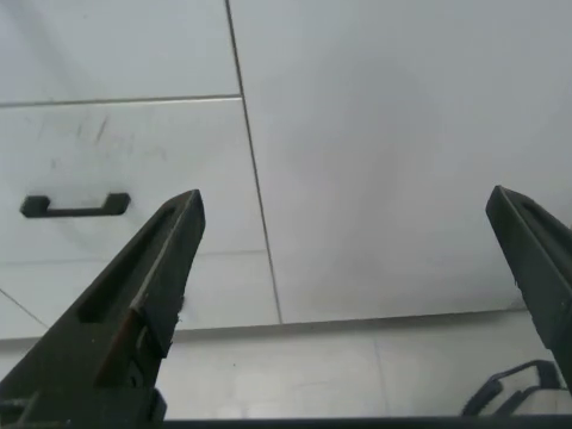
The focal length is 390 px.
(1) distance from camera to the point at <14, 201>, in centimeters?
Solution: About 42.5 centimeters
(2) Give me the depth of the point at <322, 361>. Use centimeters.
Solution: About 72.3 centimeters
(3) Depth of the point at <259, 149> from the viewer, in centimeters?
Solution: About 37.4 centimeters
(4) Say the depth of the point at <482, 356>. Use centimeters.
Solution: About 70.9 centimeters
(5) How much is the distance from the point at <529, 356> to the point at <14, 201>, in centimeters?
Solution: About 85.0 centimeters
